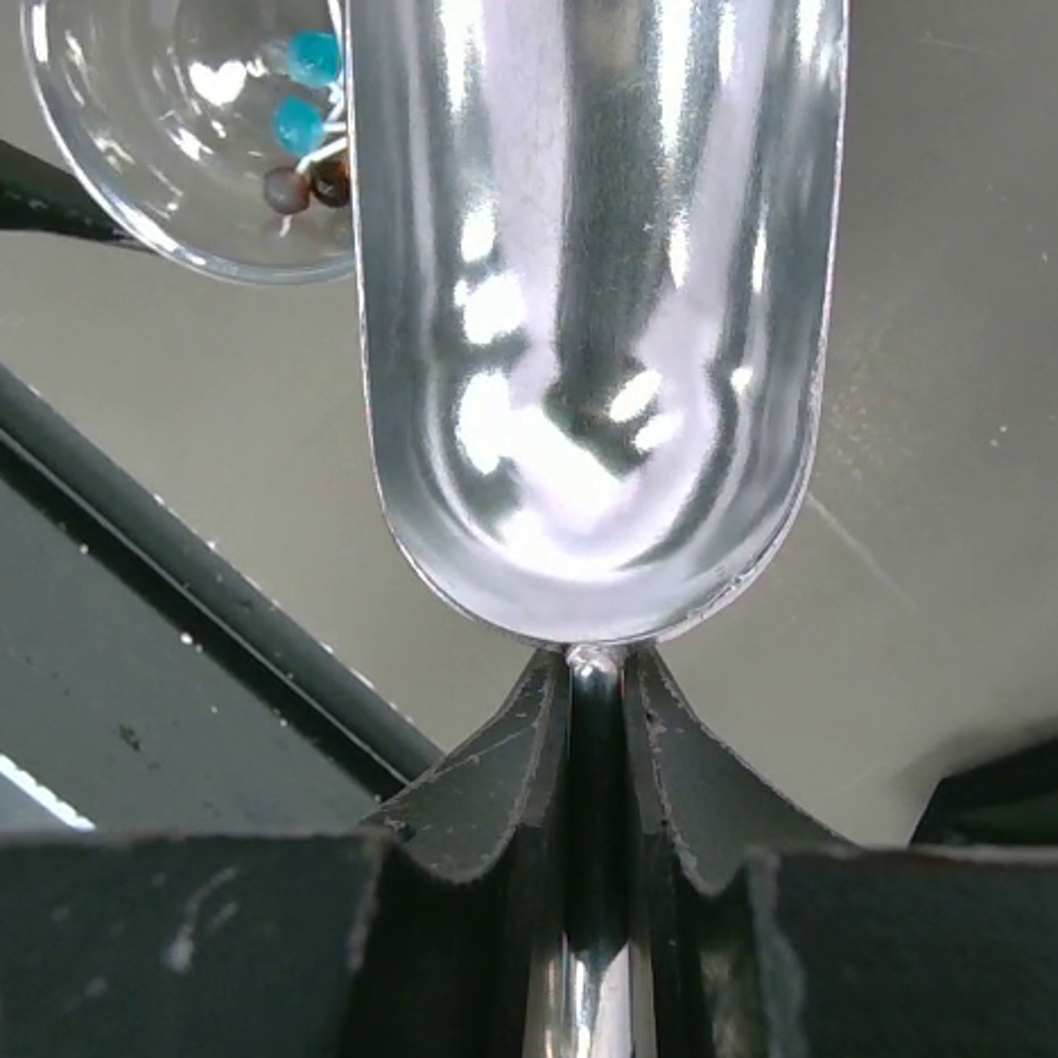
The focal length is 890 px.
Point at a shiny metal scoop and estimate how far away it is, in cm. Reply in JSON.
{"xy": [597, 172], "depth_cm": 11.7}
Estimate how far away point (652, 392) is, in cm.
12.5
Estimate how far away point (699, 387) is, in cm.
12.7
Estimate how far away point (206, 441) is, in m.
0.33
